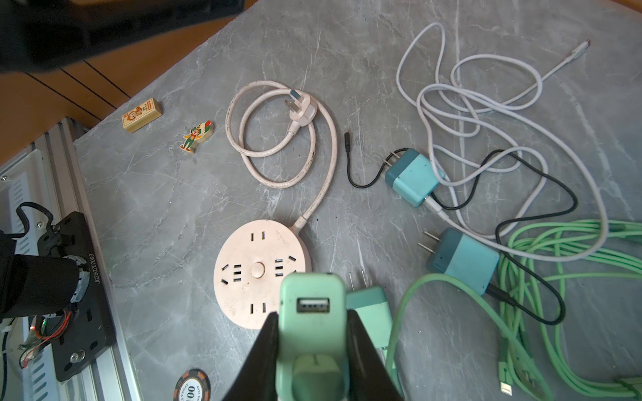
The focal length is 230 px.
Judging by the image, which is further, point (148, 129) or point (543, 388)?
point (148, 129)

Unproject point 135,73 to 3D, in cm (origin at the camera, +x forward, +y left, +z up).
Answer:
(44.6, 35.2, 22.2)

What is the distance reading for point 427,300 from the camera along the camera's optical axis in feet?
0.715

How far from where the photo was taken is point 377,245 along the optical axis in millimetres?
243

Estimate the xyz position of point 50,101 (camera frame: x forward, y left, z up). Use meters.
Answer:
(0.402, 0.469, 0.154)

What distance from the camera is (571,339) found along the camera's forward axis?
0.189m

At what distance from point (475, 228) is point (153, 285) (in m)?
0.374

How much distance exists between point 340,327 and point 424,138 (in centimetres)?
25.2

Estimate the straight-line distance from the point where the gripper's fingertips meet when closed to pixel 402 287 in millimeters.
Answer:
164

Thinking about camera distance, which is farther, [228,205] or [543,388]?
[228,205]

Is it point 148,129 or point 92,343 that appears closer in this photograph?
point 92,343

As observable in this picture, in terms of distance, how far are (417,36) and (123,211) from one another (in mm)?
472

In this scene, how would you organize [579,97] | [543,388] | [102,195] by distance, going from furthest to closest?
[102,195] → [579,97] → [543,388]

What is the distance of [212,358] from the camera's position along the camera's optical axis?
0.239 meters

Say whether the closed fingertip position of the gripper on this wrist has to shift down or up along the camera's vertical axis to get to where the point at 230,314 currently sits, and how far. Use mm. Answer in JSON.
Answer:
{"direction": "down", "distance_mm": 61}

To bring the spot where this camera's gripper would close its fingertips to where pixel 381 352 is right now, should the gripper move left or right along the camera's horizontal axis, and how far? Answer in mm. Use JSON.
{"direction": "right", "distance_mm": 60}

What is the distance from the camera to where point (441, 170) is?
0.746 feet

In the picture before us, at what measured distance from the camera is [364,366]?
0.214ft

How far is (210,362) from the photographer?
239 millimetres

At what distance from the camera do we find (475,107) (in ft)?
0.893

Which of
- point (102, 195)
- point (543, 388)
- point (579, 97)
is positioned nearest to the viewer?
point (543, 388)

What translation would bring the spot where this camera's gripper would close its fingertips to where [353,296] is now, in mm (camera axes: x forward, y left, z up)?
(114, -38, -38)

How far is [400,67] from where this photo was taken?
0.288 metres

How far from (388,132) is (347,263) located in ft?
0.525

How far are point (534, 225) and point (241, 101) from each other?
38.4 cm

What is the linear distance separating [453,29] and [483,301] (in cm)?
33.2

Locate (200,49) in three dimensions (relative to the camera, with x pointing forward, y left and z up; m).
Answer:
(0.415, 0.207, 0.248)
